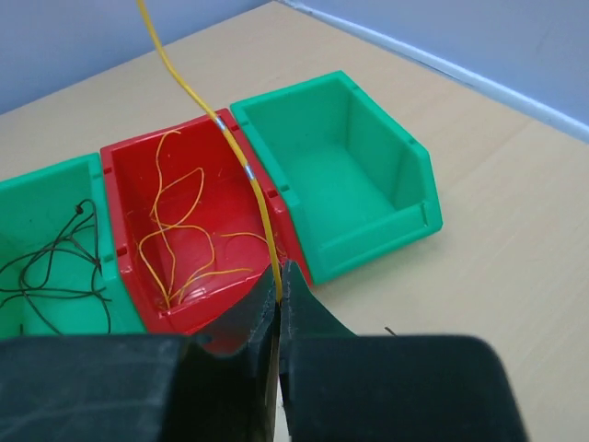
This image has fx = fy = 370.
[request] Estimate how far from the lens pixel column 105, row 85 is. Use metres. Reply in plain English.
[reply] Looking through the camera, pixel column 105, row 85 is about 0.548 metres away.
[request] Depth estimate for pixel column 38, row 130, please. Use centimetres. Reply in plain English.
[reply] Pixel column 38, row 130 has a depth from the camera of 48.9 centimetres.
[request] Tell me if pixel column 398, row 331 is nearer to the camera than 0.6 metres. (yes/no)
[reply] yes
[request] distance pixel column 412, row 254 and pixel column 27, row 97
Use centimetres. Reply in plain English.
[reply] Between pixel column 412, row 254 and pixel column 27, row 97, the distance is 61.6 centimetres.
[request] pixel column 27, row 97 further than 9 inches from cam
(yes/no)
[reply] yes
